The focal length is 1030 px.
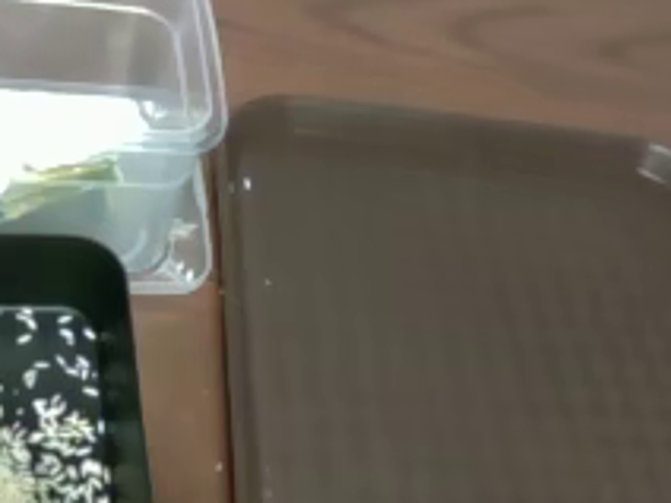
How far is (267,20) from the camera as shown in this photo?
0.649 metres

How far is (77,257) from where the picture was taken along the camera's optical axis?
44.4cm

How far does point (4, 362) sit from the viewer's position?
0.435 meters

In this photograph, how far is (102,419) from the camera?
0.431 metres

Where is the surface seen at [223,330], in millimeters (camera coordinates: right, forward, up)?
(-54, 483, -38)

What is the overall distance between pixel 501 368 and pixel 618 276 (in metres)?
0.105

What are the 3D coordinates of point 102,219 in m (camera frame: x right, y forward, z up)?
(-0.104, 0.450, 0.014)

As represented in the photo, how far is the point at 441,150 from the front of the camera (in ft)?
1.989

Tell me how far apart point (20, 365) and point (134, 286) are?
0.228 feet

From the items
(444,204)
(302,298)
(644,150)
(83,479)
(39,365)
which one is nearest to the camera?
(83,479)

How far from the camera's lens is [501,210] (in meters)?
0.587

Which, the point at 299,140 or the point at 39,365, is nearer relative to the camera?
the point at 39,365

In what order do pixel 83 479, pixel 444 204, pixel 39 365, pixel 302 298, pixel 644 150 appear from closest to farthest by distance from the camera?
pixel 83 479, pixel 39 365, pixel 302 298, pixel 444 204, pixel 644 150

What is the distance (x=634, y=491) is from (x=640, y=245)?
0.164 meters

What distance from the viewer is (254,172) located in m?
0.557

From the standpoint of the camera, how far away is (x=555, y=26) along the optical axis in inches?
28.54

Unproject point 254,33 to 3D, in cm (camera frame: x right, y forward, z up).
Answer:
(-5.1, 63.8, 13.2)

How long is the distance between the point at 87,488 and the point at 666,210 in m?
0.379

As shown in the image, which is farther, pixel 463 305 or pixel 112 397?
pixel 463 305

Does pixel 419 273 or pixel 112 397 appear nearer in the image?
pixel 112 397

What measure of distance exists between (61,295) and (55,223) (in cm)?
3.4

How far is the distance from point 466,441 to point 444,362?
4.4 cm

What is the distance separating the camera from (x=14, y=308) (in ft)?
1.492
